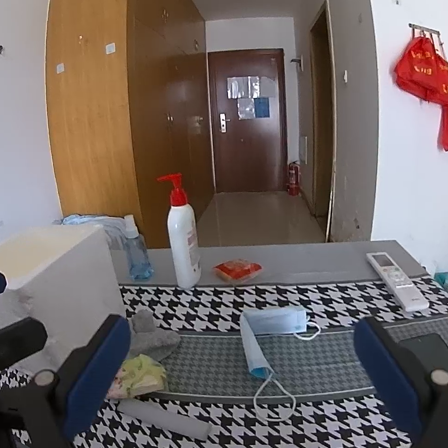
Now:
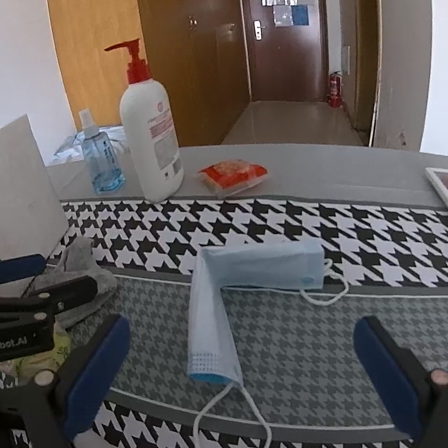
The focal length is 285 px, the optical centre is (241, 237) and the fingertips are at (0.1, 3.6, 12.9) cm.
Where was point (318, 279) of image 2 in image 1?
[303, 326]
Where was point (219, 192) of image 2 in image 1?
[231, 282]
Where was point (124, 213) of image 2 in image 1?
[164, 296]
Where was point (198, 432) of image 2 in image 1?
[256, 405]
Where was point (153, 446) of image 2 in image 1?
[231, 418]
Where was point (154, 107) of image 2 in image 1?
[190, 224]
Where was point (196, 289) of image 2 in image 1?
[244, 332]
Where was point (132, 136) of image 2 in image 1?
[176, 243]
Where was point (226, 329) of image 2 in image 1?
[261, 353]
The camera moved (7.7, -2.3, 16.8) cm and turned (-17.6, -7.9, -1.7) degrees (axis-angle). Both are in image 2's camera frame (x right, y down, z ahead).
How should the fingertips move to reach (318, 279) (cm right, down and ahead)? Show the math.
Match in image 1: (303, 326)
Lens distortion: too large to triangulate
Depth ≈ 21.0 cm
Right of the camera ≈ 5.9 cm
Down from the camera ≈ 3.2 cm
From the fingertips = (right, down, depth) - fingertips = (5.9, 3.2, 21.0) - (0.1, 3.6, 12.9) = (5.8, -0.4, 8.1) cm
Would the fingertips close on that exact spot? no
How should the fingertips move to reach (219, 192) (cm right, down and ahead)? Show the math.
Match in image 1: (231, 282)
Lens distortion: small
Corrected for the turn = (231, 282) rotated by (17.6, 7.9, 1.7) degrees = (271, 194)
Disparity in x = 271 - 219 = 52 px
Pixels from centre = 271 - 241 = 30 px
Depth = (focal length · move right - pixels from centre · move ahead) / disparity = (285 · 7.7 - 30 · 16.8) / 52 = (2194.5 - 504) / 52 = 1690.5 / 52 = 32.5 cm
Right of the camera = (x - centre x) · depth / focal length = (219 - 241) · 32.5 / 285 = -2.5 cm
Down from the camera = (y - centre y) · depth / focal length = (192 - 237) · 32.5 / 285 = -5.1 cm
From the fingertips = (right, down, depth) - fingertips = (-2.5, -5.1, 32.5) - (0.1, 3.6, 12.9) = (-2.6, -8.7, 19.6) cm
Would the fingertips close on that exact spot? no
